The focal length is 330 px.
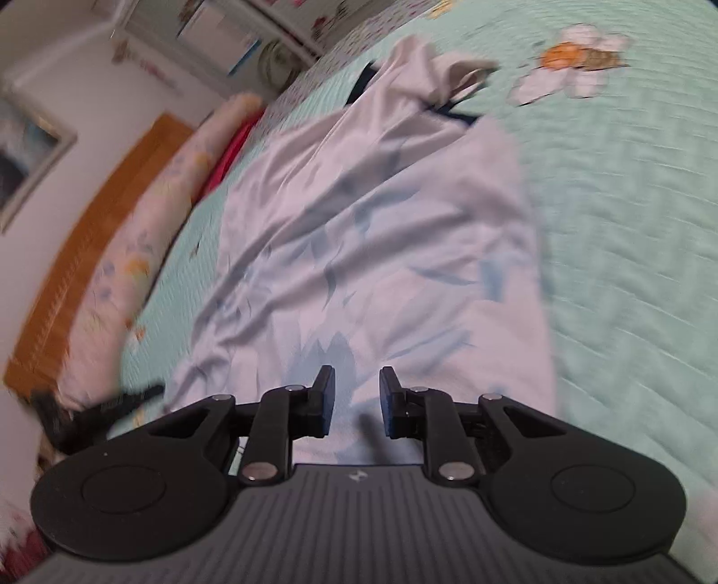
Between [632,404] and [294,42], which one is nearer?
[632,404]

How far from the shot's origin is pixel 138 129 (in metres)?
1.627

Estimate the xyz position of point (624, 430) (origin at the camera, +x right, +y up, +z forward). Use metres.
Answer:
(0.099, -0.051, 0.088)

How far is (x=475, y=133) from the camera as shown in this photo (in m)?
0.205

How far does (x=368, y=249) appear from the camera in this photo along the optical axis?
0.231m

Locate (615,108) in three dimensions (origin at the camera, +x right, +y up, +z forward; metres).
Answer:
(0.164, 0.118, 0.141)

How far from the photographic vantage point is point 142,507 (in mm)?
39

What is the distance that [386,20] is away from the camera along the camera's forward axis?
32.27 inches

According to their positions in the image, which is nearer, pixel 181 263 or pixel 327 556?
pixel 327 556

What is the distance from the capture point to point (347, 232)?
0.904 ft

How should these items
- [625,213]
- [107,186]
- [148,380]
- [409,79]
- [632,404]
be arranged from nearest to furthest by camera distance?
[632,404] → [625,213] → [409,79] → [148,380] → [107,186]

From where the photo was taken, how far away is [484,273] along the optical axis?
0.528 ft

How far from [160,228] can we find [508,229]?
1223 mm

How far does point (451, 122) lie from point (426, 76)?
0.300ft

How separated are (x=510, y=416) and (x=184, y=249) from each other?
3.675ft

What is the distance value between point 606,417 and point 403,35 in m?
0.772

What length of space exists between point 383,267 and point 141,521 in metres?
0.189

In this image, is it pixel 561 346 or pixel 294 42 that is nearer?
pixel 561 346

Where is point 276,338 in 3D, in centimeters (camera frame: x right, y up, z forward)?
(-6.9, -3.7, 27.2)

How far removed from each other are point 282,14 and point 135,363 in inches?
93.51

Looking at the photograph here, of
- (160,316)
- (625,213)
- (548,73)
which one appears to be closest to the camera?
(625,213)

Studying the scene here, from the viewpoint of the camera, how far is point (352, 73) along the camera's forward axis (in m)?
0.630

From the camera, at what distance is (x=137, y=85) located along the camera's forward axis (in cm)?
163.4
